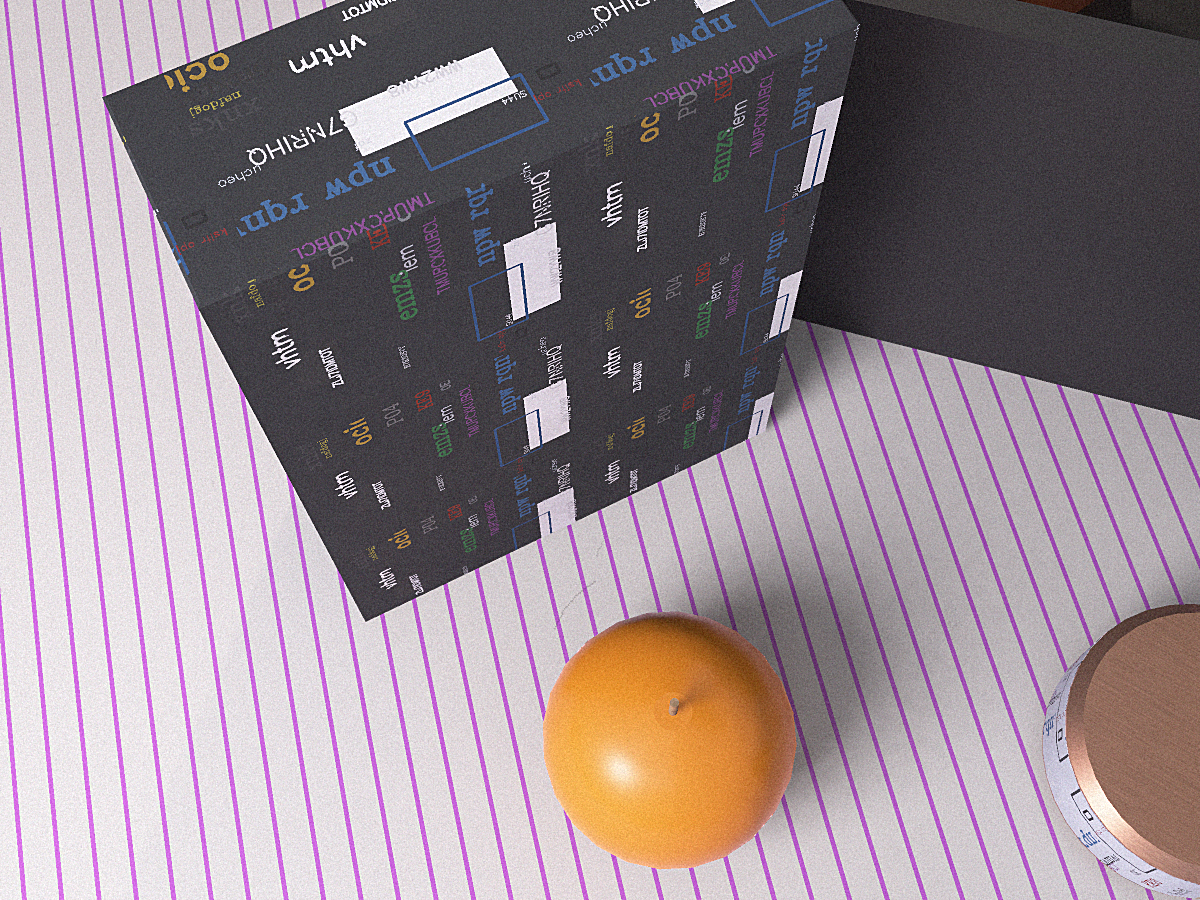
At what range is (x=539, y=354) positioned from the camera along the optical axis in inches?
15.07

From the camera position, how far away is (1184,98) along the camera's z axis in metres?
0.38

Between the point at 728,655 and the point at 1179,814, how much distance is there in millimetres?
140

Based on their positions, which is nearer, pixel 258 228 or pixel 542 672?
pixel 258 228

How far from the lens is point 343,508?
407 mm

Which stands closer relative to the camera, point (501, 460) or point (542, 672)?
point (501, 460)

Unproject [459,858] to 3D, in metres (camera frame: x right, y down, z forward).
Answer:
(-0.044, 0.127, 0.463)

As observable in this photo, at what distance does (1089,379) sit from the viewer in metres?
0.52

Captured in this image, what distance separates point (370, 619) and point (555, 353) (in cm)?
14.8

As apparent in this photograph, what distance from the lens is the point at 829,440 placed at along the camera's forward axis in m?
0.52

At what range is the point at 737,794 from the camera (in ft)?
1.35

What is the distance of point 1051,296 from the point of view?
1.563ft

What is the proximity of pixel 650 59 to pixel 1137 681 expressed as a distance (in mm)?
252

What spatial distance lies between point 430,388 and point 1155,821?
245 mm

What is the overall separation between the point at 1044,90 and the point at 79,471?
0.34m

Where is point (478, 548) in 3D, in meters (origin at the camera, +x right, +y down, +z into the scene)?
(-0.039, 0.032, 0.483)

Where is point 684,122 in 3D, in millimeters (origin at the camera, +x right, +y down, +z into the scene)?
(18, -70, 320)

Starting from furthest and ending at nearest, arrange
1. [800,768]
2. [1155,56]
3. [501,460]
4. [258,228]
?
[800,768]
[501,460]
[1155,56]
[258,228]

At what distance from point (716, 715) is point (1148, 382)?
205 millimetres

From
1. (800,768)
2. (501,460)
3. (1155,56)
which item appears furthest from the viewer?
(800,768)

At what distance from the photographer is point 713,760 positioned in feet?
1.34

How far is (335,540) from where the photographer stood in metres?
0.42

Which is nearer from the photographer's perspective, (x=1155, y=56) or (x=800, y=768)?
(x=1155, y=56)
